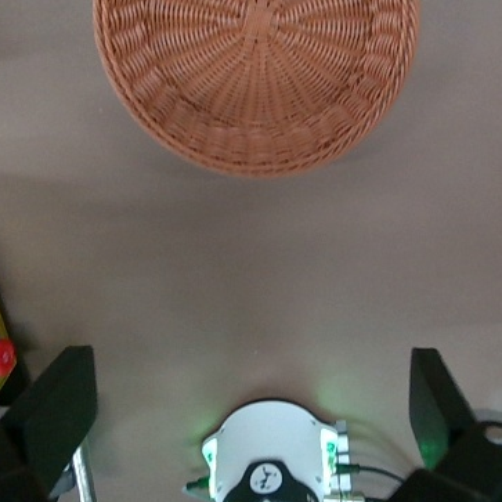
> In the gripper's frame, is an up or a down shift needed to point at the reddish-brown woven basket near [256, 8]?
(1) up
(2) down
(1)
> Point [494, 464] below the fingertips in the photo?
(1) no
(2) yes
(2)
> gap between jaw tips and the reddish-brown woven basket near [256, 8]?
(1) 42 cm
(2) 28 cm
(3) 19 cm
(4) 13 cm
(1)
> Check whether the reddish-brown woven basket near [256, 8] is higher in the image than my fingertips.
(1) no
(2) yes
(2)
